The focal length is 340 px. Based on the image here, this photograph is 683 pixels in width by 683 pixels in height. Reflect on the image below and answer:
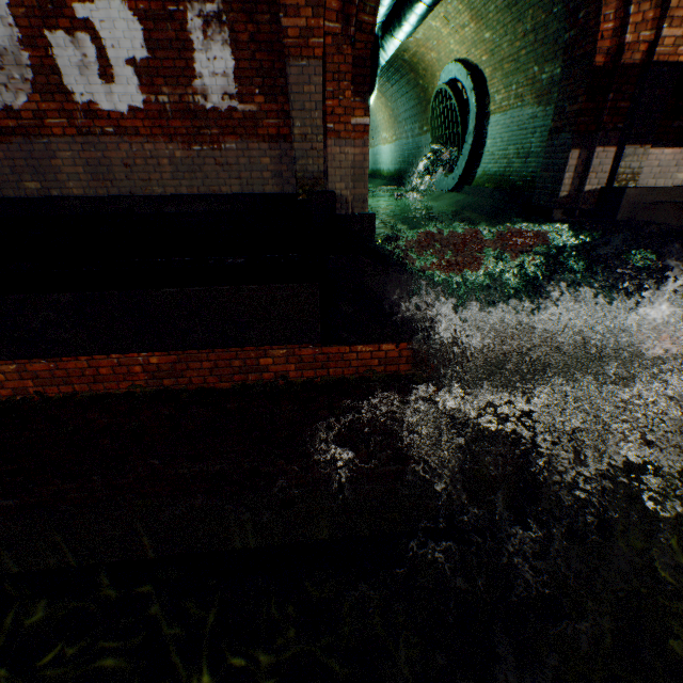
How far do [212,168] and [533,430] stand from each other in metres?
6.08

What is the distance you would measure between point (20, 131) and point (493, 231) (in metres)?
7.42

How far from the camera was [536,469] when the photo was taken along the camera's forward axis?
551 cm

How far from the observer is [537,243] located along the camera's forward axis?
5.39 m

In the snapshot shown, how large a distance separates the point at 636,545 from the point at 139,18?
34.3 ft

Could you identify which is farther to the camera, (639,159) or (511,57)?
(511,57)

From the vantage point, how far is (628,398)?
4.74m

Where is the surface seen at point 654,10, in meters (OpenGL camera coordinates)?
(4.13, 4.37, -4.50)

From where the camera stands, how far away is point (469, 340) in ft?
14.0

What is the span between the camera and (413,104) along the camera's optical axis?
13961mm

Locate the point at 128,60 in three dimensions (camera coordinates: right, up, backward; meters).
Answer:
(-2.68, 3.53, -4.29)

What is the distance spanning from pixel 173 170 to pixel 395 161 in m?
15.7

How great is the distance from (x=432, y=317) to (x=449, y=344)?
1.63ft

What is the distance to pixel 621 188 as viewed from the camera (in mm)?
5129

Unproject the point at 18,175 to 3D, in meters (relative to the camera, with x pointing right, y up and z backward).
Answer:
(-4.46, 2.29, -4.72)

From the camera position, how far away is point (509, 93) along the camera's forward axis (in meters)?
7.86

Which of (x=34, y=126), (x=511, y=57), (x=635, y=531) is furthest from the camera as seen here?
(x=511, y=57)

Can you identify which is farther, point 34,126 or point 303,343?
point 34,126

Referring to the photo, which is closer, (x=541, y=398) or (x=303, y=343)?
(x=303, y=343)

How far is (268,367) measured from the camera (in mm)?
3934

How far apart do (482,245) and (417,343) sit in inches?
118

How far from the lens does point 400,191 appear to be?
1488 centimetres

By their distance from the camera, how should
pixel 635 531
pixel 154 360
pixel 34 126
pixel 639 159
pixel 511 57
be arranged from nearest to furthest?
pixel 154 360
pixel 34 126
pixel 639 159
pixel 635 531
pixel 511 57
